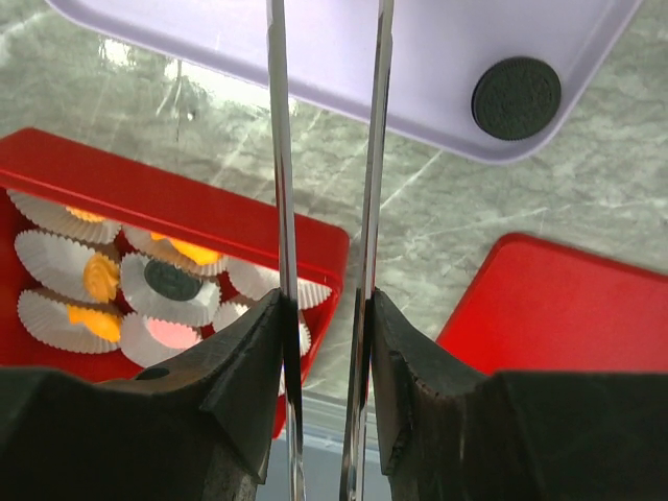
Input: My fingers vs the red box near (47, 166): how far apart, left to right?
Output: 7.1 in left.
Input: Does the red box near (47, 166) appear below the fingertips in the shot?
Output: No.
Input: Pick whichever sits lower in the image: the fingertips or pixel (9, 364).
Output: Pixel (9, 364).
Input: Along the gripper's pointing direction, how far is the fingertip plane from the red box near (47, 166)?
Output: 4.7 in.
